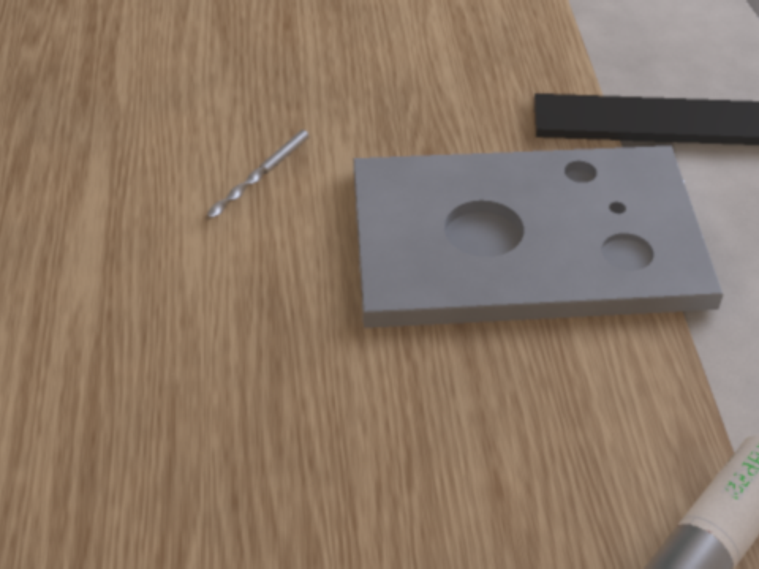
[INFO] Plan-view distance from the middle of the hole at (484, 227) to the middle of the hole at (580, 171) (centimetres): 5.3 cm
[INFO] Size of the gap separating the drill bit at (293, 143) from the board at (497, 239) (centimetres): 2.8 cm
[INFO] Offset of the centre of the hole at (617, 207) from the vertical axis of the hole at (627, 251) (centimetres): 2.4 cm
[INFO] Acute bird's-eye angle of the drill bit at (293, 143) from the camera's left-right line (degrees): 55°
